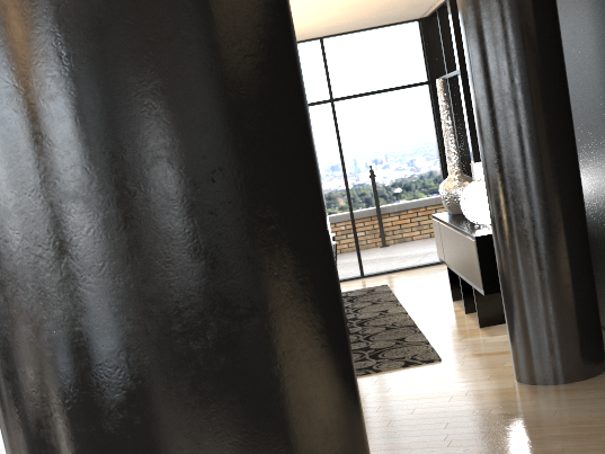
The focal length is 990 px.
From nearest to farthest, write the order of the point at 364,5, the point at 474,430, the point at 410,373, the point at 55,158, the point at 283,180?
the point at 55,158, the point at 283,180, the point at 474,430, the point at 410,373, the point at 364,5

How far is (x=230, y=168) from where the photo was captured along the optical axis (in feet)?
7.20

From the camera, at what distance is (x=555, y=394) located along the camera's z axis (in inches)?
219

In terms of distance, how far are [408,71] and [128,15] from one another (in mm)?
9344

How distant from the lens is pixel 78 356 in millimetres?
2115

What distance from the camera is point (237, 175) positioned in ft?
7.23

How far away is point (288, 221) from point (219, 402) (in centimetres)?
45

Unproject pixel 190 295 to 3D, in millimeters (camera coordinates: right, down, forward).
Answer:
(-241, 149, 2147)

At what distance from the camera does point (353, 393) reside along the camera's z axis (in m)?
2.46

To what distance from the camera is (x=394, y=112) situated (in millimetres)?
11263

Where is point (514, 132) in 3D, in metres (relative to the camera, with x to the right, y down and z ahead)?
(1.19, -0.53, 5.65)

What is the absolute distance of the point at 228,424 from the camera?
7.15 ft

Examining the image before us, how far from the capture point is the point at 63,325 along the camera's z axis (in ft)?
6.91

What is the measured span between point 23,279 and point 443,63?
9.12 m

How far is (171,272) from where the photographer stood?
2133mm

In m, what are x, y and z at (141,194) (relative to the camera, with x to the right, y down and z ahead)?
(-0.34, -0.07, 2.11)

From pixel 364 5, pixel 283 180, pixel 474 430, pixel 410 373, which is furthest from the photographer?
pixel 364 5

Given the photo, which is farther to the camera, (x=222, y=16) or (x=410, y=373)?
(x=410, y=373)

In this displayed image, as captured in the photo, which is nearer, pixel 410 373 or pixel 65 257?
pixel 65 257

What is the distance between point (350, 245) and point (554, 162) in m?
5.83

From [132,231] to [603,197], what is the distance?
14.6ft

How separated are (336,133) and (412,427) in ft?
20.2
